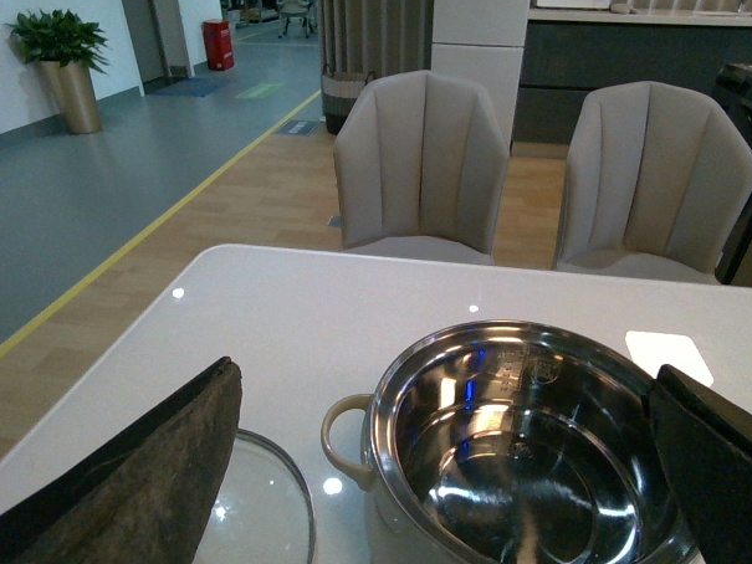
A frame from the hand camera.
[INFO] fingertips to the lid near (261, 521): 420 mm
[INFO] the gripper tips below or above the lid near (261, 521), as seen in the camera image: above
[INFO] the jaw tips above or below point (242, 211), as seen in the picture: below
